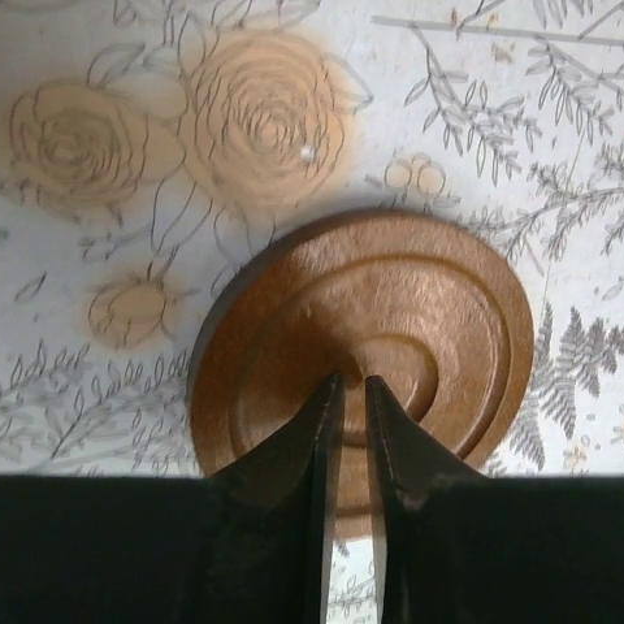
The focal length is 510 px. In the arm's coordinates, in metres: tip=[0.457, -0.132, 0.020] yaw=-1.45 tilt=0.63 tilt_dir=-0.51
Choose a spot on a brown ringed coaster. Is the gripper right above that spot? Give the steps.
Brown ringed coaster: pixel (375, 299)
Spot straight below the gripper: (352, 382)
Gap right in the picture ~ 0.007 m
Gap up in the picture ~ 0.025 m
Picture right, in the arm's axes = (cos(yaw), sin(yaw)) = (cos(-1.45), sin(-1.45)) = (0.121, -0.993)
Picture up, in the arm's axes = (-sin(yaw), cos(yaw)) = (0.993, 0.121)
Move = gap right * picture right + gap up * picture up = 0.007 * (0.121, -0.993) + 0.025 * (0.993, 0.121) = (0.026, -0.004) m
New position = tip + move = (0.457, -0.132) + (0.026, -0.004) = (0.483, -0.136) m
Distance to move = sqrt(0.026**2 + (-0.004)**2) = 0.026 m
Lined up (within 0.02 m)? 0.026 >= 0.02, so no
